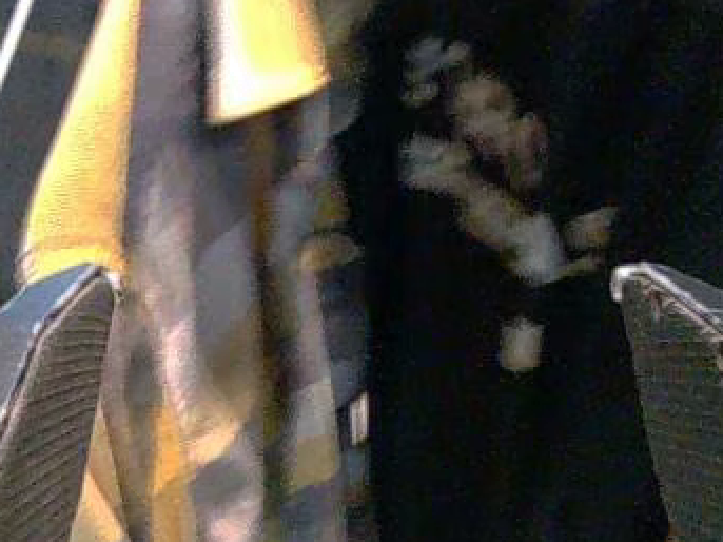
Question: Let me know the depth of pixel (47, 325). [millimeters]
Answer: 89 mm

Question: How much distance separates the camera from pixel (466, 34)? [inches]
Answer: 14.2 in

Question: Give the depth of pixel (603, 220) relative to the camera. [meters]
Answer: 0.323 m

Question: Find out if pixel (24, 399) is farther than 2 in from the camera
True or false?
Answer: true

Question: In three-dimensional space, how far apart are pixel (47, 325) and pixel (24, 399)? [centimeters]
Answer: 1.1 cm

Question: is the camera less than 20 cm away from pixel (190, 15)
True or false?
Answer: false

